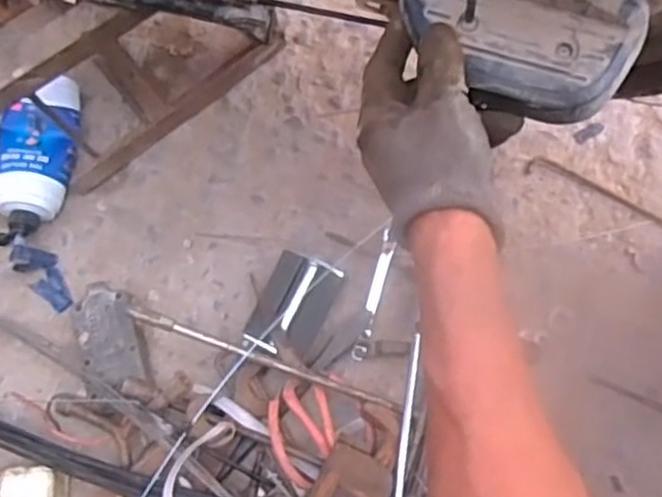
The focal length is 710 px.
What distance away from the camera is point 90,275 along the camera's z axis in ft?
2.479

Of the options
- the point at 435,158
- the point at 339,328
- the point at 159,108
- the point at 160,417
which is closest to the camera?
the point at 435,158

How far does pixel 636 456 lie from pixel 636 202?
260mm

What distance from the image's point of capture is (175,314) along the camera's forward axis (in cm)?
73.3

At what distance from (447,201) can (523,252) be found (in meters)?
0.374

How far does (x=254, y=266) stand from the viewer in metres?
0.745

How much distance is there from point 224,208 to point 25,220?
0.204 m

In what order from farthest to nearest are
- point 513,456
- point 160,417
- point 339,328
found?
point 339,328, point 160,417, point 513,456

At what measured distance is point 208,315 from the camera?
28.79 inches

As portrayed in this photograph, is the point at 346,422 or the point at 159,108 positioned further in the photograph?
the point at 159,108

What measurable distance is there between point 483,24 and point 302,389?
0.398 m

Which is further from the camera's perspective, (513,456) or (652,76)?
(652,76)

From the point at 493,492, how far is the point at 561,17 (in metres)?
0.276

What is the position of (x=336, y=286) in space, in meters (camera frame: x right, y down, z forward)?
(0.006, 0.039, 0.716)

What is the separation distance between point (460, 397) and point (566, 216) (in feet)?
1.439

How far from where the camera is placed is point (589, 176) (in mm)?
755

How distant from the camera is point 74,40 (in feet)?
1.976

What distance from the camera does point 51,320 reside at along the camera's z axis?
2.433ft

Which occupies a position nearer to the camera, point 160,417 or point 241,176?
point 160,417

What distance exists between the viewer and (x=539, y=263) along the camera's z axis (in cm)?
72.2

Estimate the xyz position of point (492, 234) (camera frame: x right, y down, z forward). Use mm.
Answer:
(88, -8, 384)

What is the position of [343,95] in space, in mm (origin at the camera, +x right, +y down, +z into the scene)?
(14, -175, 806)

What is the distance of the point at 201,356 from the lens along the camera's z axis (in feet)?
2.365
